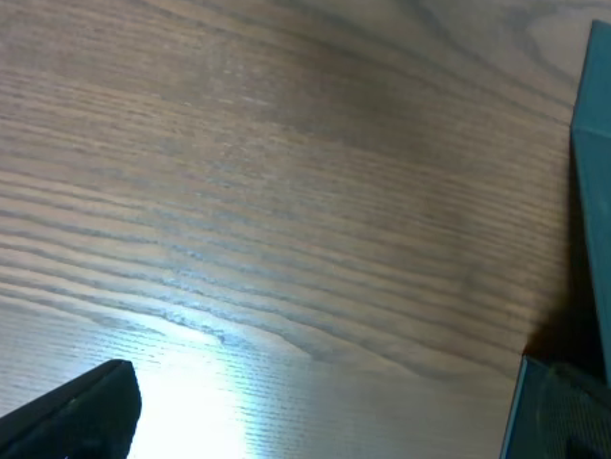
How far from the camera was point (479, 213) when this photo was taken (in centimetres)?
29.4

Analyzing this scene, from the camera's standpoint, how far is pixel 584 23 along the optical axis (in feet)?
0.97

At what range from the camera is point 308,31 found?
280 millimetres

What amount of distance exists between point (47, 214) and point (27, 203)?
1.3 cm

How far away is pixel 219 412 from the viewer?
0.29 metres

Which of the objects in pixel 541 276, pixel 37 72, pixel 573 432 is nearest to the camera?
pixel 573 432

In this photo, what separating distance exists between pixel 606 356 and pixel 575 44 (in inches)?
8.39

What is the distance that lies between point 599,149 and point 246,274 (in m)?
0.26

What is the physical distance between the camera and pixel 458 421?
0.982ft

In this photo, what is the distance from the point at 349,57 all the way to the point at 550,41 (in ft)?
0.47

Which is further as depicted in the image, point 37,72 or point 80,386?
point 37,72

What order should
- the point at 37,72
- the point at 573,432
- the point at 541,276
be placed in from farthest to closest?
the point at 541,276, the point at 37,72, the point at 573,432

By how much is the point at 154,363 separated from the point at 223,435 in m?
0.07

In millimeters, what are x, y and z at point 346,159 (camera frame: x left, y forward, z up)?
(-27, 286, 46)

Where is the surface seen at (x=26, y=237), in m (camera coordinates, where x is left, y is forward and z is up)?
(0.166, 0.273, -0.005)

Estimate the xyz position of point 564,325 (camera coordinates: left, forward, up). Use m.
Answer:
(-0.187, 0.302, -0.069)

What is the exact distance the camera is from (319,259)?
28.7cm

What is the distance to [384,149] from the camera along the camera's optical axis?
0.29 m

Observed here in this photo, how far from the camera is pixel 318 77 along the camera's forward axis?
0.28m

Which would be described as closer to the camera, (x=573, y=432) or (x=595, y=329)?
(x=573, y=432)

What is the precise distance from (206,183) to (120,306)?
9.2 cm

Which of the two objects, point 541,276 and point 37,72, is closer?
point 37,72

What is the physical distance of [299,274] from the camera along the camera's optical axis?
286mm
